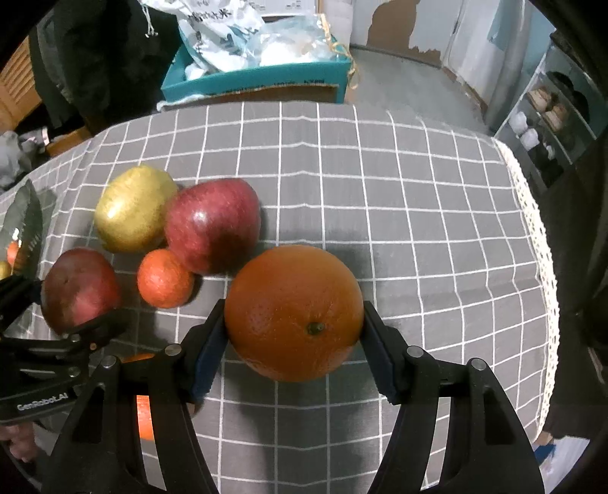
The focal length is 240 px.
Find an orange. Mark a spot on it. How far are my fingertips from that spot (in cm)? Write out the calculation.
Where the fingertips would meet: pixel (296, 310), depth ≈ 12.9 cm
Orange: pixel (294, 304), depth ≈ 8.7 cm
Forward = object depth − fingertip depth = 8.7 − 12.9 = -4.2 cm
Right of the fingertips ≈ -0.1 cm
Down from the fingertips ≈ -1.4 cm
Straight-line distance = √(forward² + right² + down²) = √((-4.2)² + (-0.1)² + (-1.4)²) = 4.4 cm
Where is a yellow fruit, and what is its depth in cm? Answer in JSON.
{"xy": [129, 211], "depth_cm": 13.3}
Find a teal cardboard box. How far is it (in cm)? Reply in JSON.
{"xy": [176, 88], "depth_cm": 30.7}
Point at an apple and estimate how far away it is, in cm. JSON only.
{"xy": [212, 227], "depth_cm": 12.9}
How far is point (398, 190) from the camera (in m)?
0.21
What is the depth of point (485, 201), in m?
0.20
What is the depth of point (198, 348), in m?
0.07
